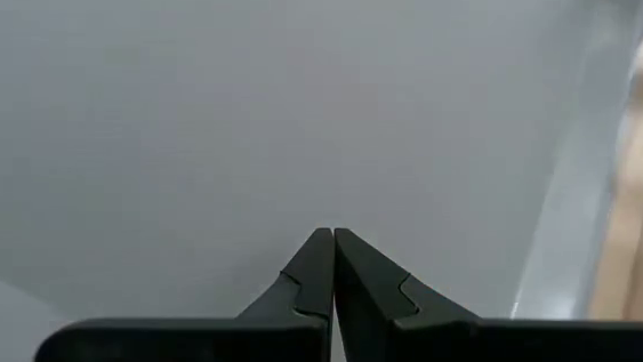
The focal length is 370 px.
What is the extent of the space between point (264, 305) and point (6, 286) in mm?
71

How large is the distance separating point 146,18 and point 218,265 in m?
0.079

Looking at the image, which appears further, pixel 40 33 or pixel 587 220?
pixel 587 220

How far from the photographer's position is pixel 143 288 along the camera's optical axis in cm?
10.1

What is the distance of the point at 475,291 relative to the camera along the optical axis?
0.560 ft

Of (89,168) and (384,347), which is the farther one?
(89,168)

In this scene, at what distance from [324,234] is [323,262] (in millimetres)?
19

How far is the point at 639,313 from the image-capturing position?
0.253 metres

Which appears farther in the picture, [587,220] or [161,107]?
[587,220]

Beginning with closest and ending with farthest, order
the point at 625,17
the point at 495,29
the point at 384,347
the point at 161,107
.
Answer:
the point at 384,347
the point at 161,107
the point at 495,29
the point at 625,17

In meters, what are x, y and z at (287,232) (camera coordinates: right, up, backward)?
(-0.012, -0.017, -0.125)

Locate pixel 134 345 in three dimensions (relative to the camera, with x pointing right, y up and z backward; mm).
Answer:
(-18, -15, -34)

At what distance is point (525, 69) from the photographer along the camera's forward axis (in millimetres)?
217

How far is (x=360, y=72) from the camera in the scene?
0.151 metres

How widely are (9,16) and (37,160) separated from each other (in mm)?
39

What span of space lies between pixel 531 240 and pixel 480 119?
71 mm

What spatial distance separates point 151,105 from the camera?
0.108m

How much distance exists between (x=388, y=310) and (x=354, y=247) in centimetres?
2.9

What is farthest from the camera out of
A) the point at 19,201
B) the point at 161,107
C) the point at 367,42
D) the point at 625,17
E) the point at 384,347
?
the point at 625,17

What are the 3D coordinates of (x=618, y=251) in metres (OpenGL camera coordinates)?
(0.196, -0.047, -0.249)

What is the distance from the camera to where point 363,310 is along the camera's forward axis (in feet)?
0.238

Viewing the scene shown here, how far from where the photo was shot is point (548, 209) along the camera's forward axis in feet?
0.692

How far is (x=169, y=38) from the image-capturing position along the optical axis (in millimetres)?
114
